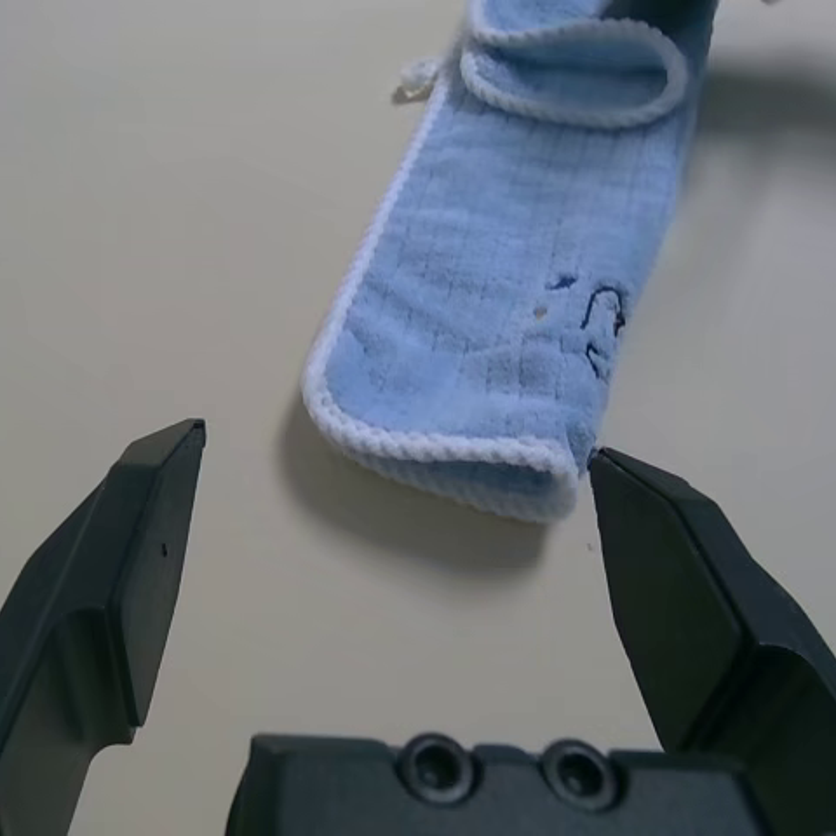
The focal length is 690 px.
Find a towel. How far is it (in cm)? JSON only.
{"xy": [464, 361], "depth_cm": 24.3}
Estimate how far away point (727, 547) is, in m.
0.09
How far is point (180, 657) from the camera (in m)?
0.21
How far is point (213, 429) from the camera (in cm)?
25.4
